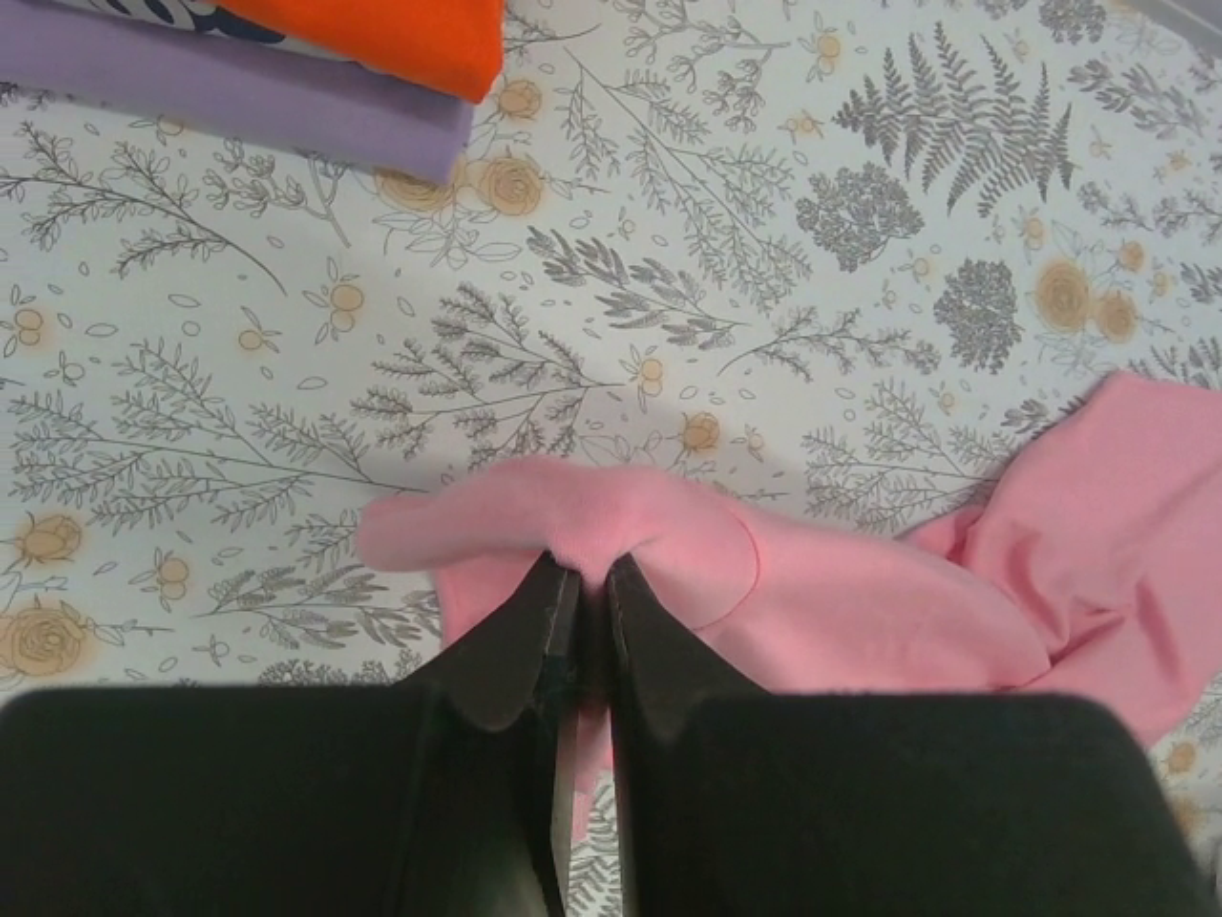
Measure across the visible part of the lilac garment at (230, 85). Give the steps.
True span ≈ 3.4 cm
Edges: (220, 131), (240, 43)
Span in the image = √((240 - 220)² + (131 - 43)²) = 90 px
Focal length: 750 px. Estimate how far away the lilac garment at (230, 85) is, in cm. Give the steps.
Depth = focal length × true span / span in the image = 750 × 3.4 / 90 = 28.3 cm
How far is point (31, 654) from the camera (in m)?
0.28
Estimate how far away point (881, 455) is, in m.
0.39
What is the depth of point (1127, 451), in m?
0.43
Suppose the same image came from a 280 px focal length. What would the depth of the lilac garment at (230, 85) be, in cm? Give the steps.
Depth = focal length × true span / span in the image = 280 × 3.4 / 90 = 10.6 cm
